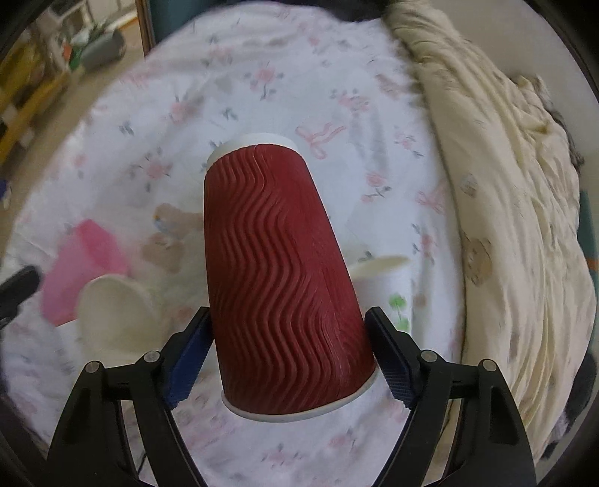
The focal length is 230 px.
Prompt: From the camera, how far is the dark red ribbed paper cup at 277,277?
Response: Somewhere near 86 mm.

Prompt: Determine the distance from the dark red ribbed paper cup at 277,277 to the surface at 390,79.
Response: About 395 mm.

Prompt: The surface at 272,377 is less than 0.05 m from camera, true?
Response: no

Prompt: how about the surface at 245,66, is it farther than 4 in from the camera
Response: yes

